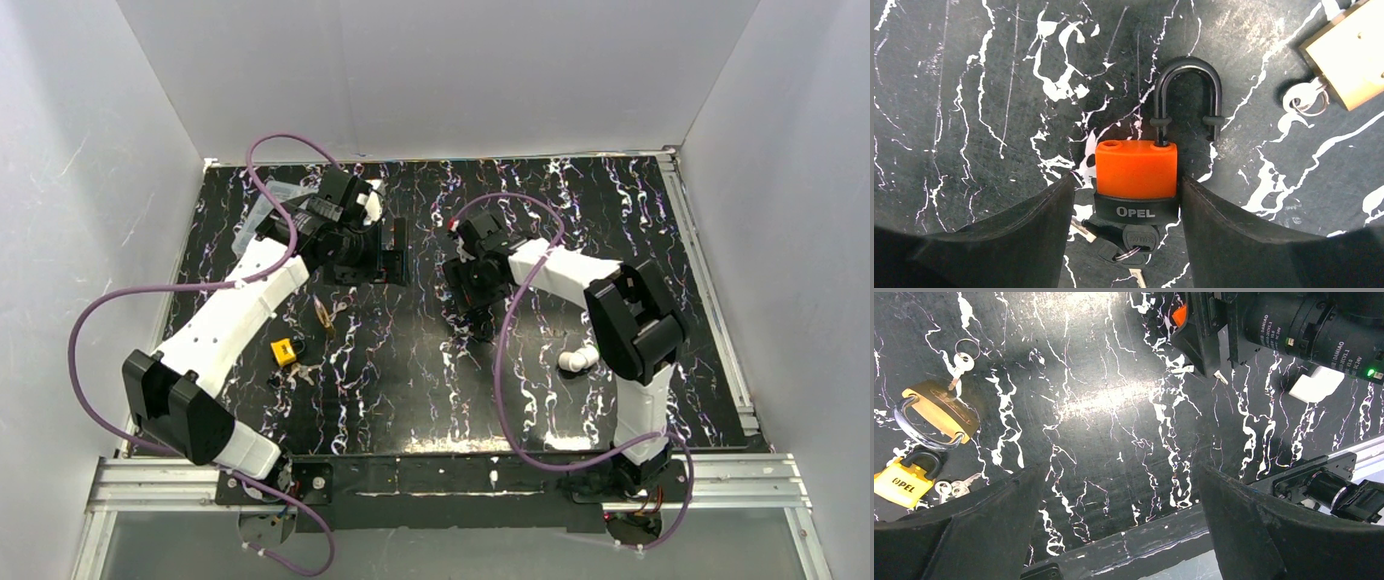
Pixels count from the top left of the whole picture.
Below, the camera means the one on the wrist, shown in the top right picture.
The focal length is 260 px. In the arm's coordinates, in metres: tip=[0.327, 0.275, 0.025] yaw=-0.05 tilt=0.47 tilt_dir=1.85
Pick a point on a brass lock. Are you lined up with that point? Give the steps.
Brass lock: at (1348, 60)
Spot straight below the gripper: (1116, 177)
Gap right in the image ≈ 0.098 m
Gap up in the image ≈ 0.067 m
Image right, in the arm's axes = (cos(yaw), sin(yaw)) = (cos(-0.05), sin(-0.05)) = (0.999, -0.050)
Image up, in the arm's axes = (-sin(yaw), cos(yaw)) = (0.050, 0.999)
Move = gap right * image right + gap up * image up = 0.098 * (0.999, -0.050) + 0.067 * (0.050, 0.999) = (0.101, 0.062) m
New position = tip + move = (0.327, 0.275) + (0.101, 0.062) = (0.428, 0.337) m
Distance to move = sqrt(0.101^2 + 0.062^2) = 0.119 m
Lined up (within 0.02 m)? 0.119 >= 0.02, so no
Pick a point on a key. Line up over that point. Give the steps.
Key: at (1129, 236)
Spot straight below the gripper: (1116, 177)
Gap right in the image ≈ 0.009 m
Gap up in the image ≈ -0.038 m
Image right, in the arm's axes = (cos(yaw), sin(yaw)) = (cos(-0.05), sin(-0.05)) = (0.999, -0.050)
Image up, in the arm's axes = (-sin(yaw), cos(yaw)) = (0.050, 0.999)
Move = gap right * image right + gap up * image up = 0.009 * (0.999, -0.050) + (-0.038) * (0.050, 0.999) = (0.007, -0.038) m
New position = tip + move = (0.327, 0.275) + (0.007, -0.038) = (0.334, 0.237) m
Distance to move = sqrt(0.007^2 + (-0.038)^2) = 0.039 m
Lined up already (within 0.02 m)? 0.039 >= 0.02, so no
